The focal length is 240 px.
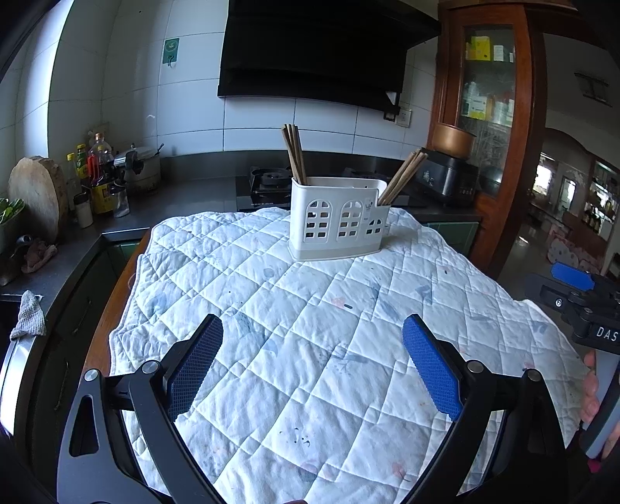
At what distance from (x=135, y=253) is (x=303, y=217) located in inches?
14.97

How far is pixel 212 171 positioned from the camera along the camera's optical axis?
3.262ft

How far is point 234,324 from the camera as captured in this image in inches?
11.64

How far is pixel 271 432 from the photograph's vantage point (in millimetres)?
179

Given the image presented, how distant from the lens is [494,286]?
41.2 centimetres

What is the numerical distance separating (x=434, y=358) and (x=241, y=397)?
0.693 feet

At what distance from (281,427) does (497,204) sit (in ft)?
4.094

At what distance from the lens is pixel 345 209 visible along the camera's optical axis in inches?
16.26

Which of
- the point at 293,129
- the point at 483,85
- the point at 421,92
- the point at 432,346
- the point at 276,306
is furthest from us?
the point at 421,92

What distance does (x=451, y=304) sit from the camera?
36.6 cm

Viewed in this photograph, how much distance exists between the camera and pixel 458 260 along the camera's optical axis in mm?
497

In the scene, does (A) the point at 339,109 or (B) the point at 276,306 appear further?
(A) the point at 339,109

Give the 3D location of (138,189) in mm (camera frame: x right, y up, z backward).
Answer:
(-692, 244, -742)

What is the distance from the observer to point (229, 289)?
355 millimetres

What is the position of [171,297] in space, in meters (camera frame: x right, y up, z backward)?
(-0.220, -0.073, -0.320)

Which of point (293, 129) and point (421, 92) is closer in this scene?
point (293, 129)

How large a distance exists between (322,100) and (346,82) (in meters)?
0.153

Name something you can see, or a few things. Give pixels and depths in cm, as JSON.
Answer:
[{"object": "white utensil holder", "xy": [338, 217], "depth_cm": 41.9}, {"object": "white quilted cloth", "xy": [310, 349], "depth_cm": 27.6}]
